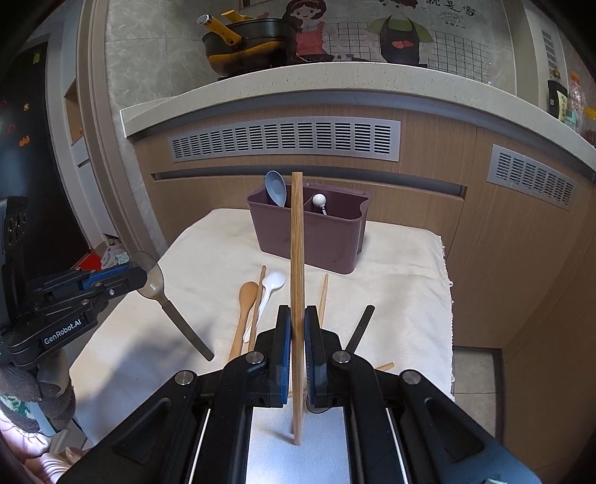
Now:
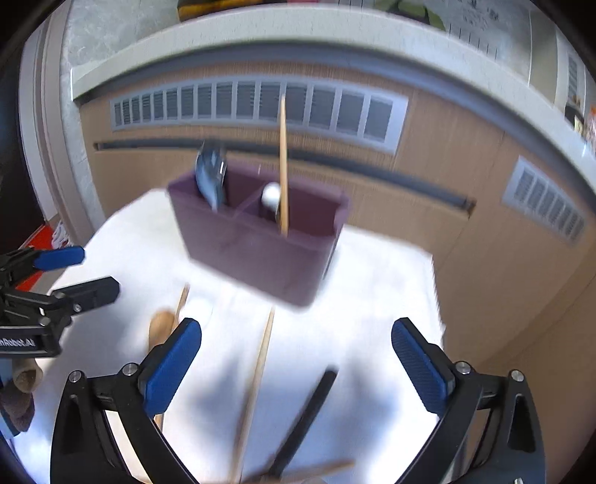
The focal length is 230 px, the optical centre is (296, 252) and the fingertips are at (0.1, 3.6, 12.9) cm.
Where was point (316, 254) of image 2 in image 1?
[356, 224]
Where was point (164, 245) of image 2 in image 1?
[238, 244]
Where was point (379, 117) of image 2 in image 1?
[383, 136]
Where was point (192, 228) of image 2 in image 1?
[268, 224]
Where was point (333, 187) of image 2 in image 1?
[358, 191]
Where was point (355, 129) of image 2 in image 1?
[368, 147]
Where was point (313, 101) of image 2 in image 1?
[336, 131]
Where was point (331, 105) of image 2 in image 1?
[348, 132]
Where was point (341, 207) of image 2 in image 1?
[366, 199]
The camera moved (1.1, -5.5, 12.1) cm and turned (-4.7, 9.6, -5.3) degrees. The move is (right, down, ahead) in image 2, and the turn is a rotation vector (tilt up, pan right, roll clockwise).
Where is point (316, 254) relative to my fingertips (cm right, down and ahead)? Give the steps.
Match in image 1: (356, 224)
Lens distortion: small
Corrected for the turn = (356, 224) rotated by (4.7, -9.6, 5.3) degrees = (320, 210)
Disparity in y = 210 - 254 = -44 px
Pixels from centre = 210 - 252 = -42 px
Depth = (focal length × move down - pixels from centre × move ahead) / disparity = (230 × (-5.5) - (-42) × 12.1) / (-44) = (-1265 - (-508.2)) / (-44) = -756.8 / (-44) = 17.2 cm
Right of the camera = (x - centre x) × depth / focal length = (316 - 296) × 17.2 / 230 = 1.5 cm
Down from the camera = (y - centre y) × depth / focal length = (254 - 252) × 17.2 / 230 = 0.1 cm
Offset = (right, down, depth) - fingertips = (1.5, 0.1, 17.2) - (0.1, 3.6, 12.9) = (1.4, -3.5, 4.3) cm
Between the fingers? no
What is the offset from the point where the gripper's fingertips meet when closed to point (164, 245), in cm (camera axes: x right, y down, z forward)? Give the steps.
Match in image 1: (238, 244)
Lens distortion: too large to triangulate
Depth ≈ 29.5 cm
Right of the camera ≈ -19.3 cm
Down from the camera ≈ -1.1 cm
Offset = (right, down, depth) - fingertips = (-19.3, -1.1, 29.5) - (0.1, 3.6, 12.9) = (-19.4, -4.7, 16.6) cm
Between the fingers? no
